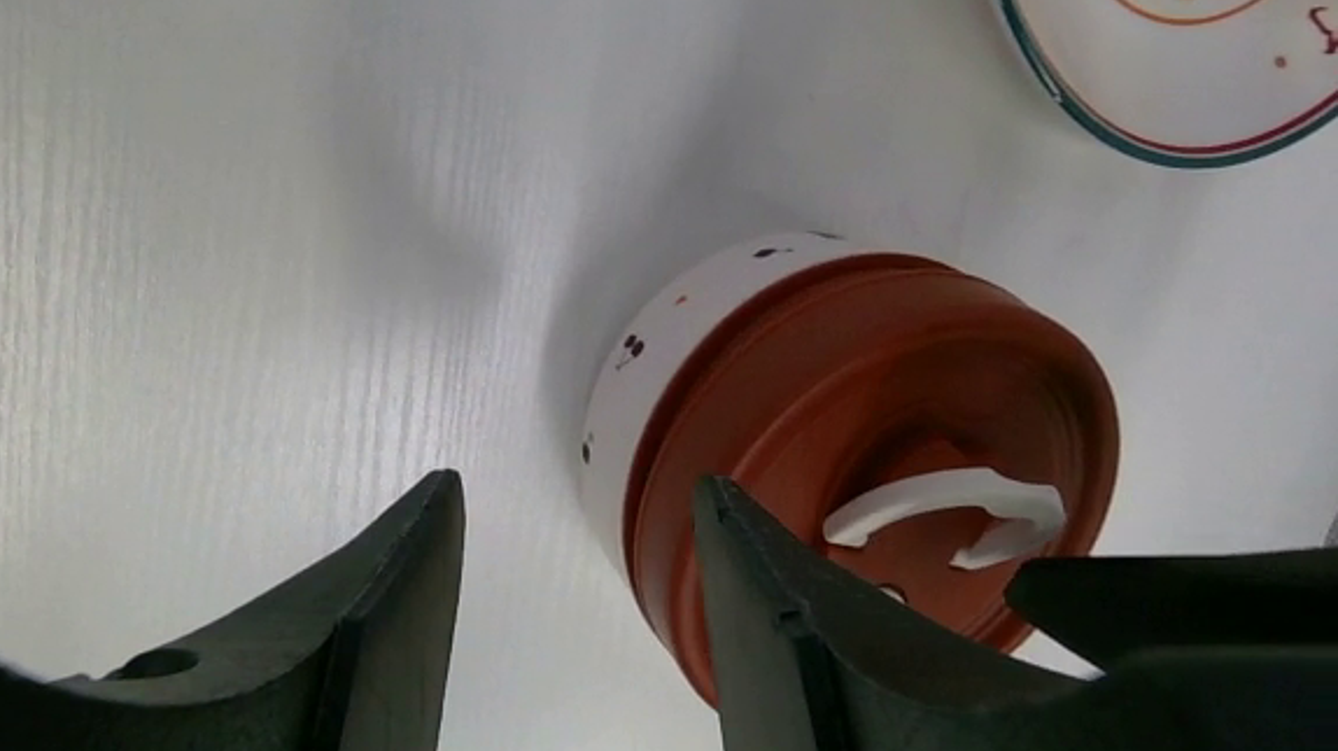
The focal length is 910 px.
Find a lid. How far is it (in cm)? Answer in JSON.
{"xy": [896, 372], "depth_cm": 17.8}
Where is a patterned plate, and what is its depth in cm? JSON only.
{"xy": [1164, 1], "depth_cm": 25.1}
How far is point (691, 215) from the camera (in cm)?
23.0
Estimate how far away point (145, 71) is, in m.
0.179
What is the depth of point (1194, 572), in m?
0.166
